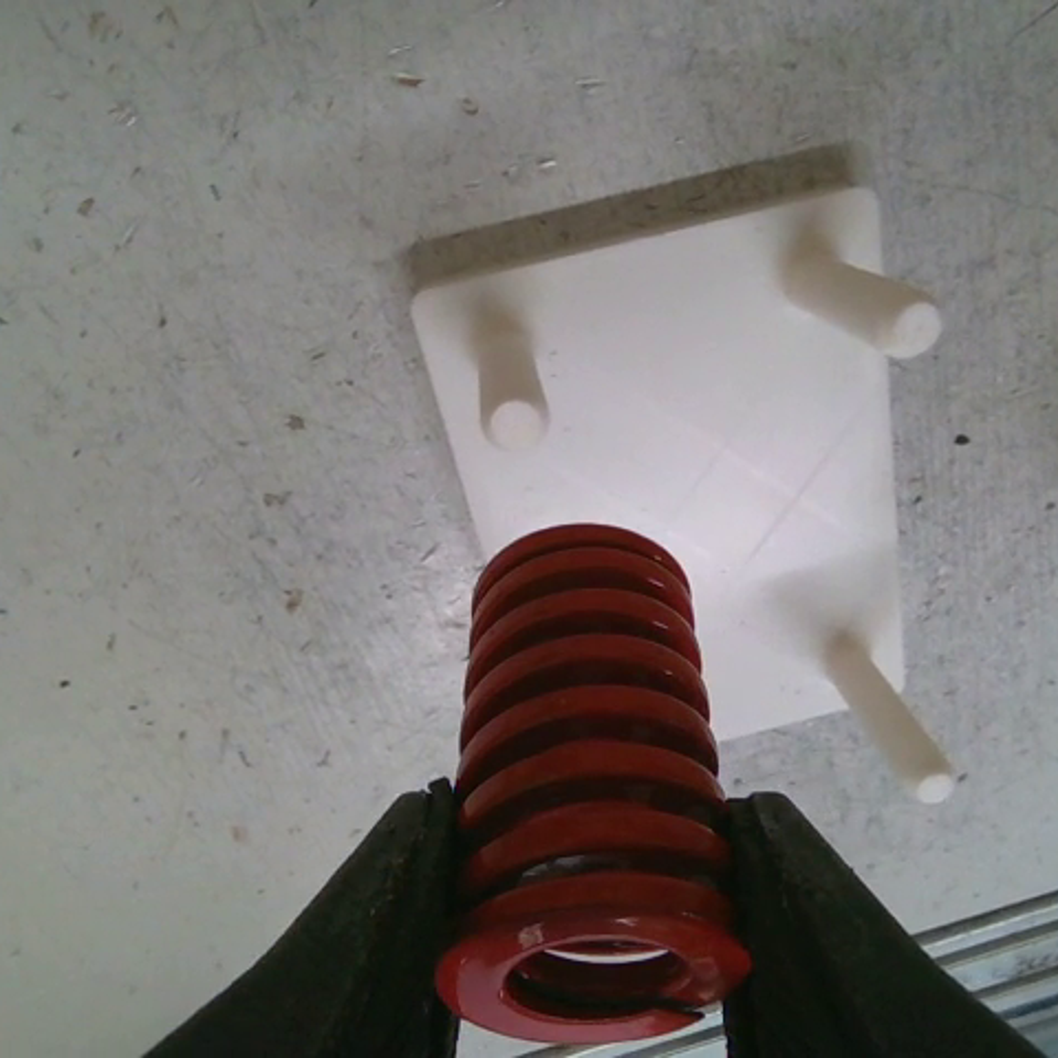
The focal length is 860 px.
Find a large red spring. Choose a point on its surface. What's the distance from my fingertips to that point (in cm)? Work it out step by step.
Where the fingertips would meet: pixel (604, 841), depth: about 9.5 cm
Large red spring: pixel (596, 937), depth: about 7.6 cm
Ahead = object depth - fingertip depth = 7.6 - 9.5 = -1.9 cm
Right of the fingertips: about -0.1 cm
Down from the fingertips: about 0.2 cm
Distance = sqrt(ahead^2 + right^2 + down^2) = sqrt((-1.9)^2 + (-0.1)^2 + 0.2^2) = 1.9 cm
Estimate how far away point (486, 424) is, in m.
0.164
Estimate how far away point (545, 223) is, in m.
0.219
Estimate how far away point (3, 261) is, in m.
0.206
